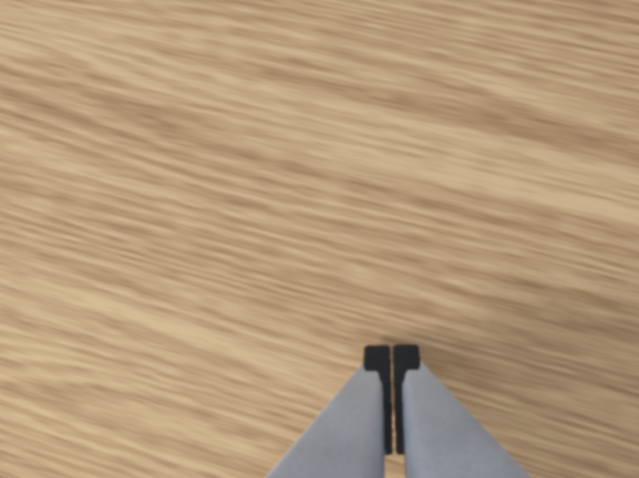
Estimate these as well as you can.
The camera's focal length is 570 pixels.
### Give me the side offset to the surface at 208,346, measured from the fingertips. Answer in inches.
left by 2.2 inches

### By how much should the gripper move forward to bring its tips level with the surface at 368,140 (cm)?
2.4 centimetres

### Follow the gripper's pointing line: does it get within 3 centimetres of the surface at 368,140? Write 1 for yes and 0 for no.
0

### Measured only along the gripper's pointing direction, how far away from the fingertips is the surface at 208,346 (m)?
0.011 metres

